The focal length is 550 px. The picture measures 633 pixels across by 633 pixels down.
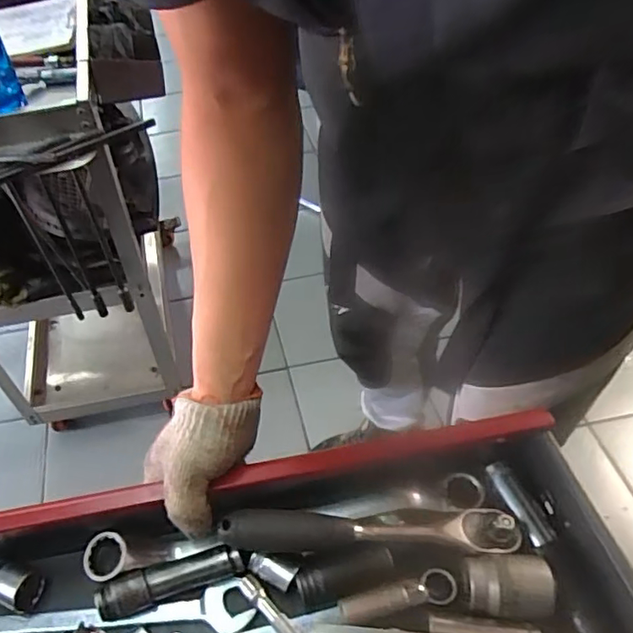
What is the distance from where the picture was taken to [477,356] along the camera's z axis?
604 millimetres

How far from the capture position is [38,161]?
25.42 inches

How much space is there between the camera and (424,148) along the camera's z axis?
0.48 metres

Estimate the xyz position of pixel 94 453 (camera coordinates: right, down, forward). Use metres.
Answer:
(-0.564, 0.349, 1.316)

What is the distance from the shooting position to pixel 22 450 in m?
1.36

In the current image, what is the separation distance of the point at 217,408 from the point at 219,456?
3.8 centimetres

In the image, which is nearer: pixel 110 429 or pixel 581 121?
pixel 581 121

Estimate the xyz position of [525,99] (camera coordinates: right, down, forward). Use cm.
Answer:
(14.3, -15.2, 42.8)

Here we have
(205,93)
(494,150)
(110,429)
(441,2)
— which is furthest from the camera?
(110,429)

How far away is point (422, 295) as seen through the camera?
692mm

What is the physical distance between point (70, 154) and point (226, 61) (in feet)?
1.23

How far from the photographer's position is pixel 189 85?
0.41 metres

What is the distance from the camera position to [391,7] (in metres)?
0.25

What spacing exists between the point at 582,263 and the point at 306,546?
31.2 centimetres

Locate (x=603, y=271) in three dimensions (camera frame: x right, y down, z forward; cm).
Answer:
(21.5, -3.2, 46.3)

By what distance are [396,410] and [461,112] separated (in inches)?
26.15

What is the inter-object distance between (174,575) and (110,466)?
98.6cm

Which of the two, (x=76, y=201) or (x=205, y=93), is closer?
(x=205, y=93)

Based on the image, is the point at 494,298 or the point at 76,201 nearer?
the point at 494,298

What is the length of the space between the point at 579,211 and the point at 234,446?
0.32 meters

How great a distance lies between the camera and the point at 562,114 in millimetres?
422

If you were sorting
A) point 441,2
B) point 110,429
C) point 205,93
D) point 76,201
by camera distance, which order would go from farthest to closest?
1. point 110,429
2. point 76,201
3. point 205,93
4. point 441,2

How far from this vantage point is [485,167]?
1.544ft
